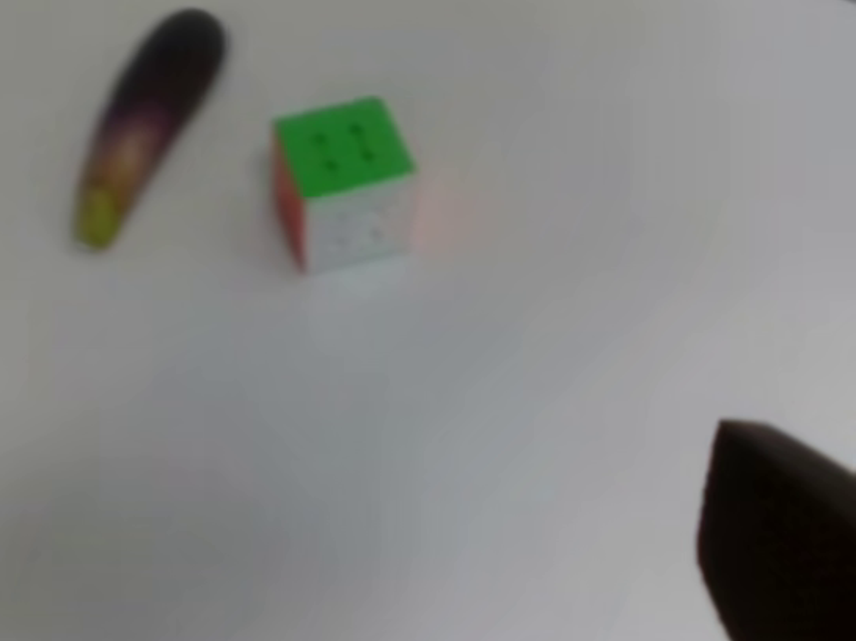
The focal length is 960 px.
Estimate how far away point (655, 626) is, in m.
0.36
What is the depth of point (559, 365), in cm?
42.6
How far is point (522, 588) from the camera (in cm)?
36.9
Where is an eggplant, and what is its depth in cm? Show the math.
Pixel: (146, 118)
Opposite edges: (107, 103), (172, 144)
Size in the image = sqrt((172 - 107)**2 + (144 - 103)**2) = 77 px
Physical size ~ 3.6 cm
Distance = focal length * physical size / size in the image = 960 * 3.6 / 77 = 44.9 cm
